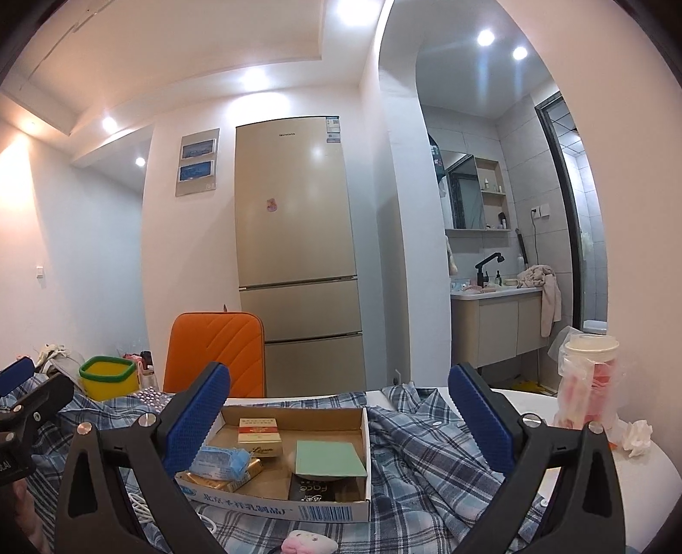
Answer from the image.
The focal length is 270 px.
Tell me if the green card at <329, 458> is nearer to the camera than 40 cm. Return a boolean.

true

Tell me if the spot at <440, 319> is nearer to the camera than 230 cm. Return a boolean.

true

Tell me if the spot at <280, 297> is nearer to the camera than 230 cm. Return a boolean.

true

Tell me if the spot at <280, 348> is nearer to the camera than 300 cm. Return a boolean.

true

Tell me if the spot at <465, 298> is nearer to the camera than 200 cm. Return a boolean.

true

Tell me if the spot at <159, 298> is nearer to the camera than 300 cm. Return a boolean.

true

